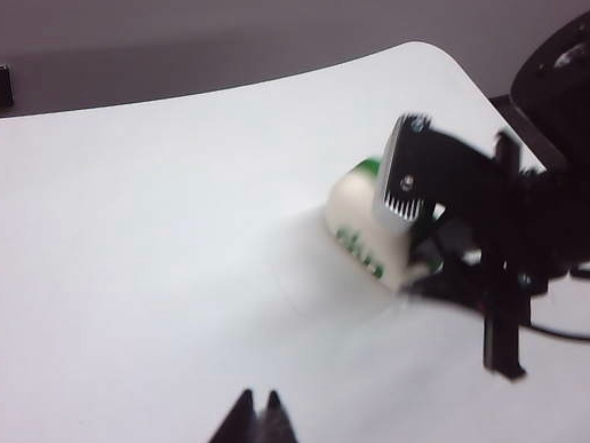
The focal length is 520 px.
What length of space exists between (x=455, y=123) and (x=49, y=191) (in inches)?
17.11

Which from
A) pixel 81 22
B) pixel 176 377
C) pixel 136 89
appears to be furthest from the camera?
pixel 136 89

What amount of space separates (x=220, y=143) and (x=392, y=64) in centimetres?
26.7

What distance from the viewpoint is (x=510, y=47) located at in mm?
1351

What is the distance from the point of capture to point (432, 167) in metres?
0.285

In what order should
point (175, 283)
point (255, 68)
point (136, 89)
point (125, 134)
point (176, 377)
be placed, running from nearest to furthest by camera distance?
point (176, 377) < point (175, 283) < point (125, 134) < point (136, 89) < point (255, 68)

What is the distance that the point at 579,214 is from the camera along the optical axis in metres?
0.256

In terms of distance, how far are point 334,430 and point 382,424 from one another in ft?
0.124

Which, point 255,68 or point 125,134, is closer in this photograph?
point 125,134

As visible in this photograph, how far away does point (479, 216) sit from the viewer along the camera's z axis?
0.946ft

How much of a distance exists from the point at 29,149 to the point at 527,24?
1.267 meters

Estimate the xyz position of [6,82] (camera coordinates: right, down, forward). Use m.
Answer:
(-0.440, -0.211, 0.800)

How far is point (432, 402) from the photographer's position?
401 millimetres

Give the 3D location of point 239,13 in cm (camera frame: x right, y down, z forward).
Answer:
(-9.5, -35.8, 88.3)

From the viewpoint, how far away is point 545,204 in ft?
0.888

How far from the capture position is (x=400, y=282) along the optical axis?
0.357 meters

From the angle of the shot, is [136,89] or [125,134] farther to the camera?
[136,89]

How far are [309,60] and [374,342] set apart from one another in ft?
2.574

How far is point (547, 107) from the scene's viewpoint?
0.220 meters

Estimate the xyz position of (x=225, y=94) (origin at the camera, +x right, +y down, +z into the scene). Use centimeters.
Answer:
(-6.9, -12.7, 51.6)

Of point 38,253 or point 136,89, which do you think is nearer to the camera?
point 38,253

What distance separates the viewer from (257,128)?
504 millimetres

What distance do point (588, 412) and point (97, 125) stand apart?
0.482 metres
